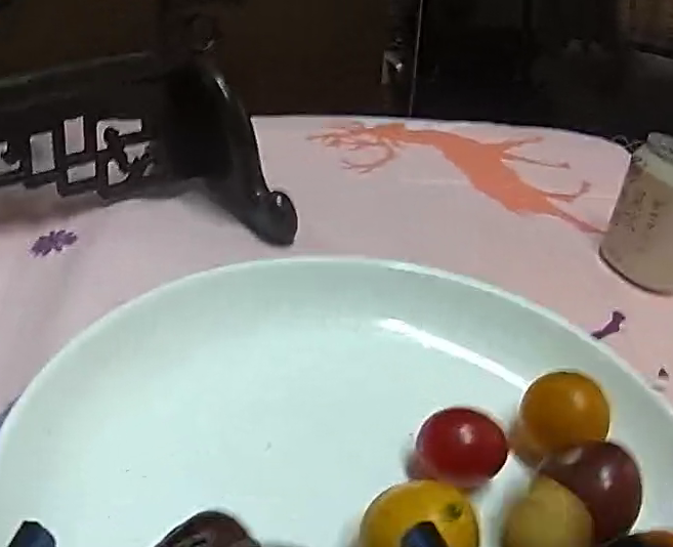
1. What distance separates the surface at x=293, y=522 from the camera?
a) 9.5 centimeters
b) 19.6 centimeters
b
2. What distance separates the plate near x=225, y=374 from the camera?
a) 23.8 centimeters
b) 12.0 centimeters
a
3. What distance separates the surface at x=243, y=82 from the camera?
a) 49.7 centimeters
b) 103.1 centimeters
b
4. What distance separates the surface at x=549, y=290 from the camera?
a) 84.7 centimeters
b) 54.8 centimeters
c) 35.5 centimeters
c
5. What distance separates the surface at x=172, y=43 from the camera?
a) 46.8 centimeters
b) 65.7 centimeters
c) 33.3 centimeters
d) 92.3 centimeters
c
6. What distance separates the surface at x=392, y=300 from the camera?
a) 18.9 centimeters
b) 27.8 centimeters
b
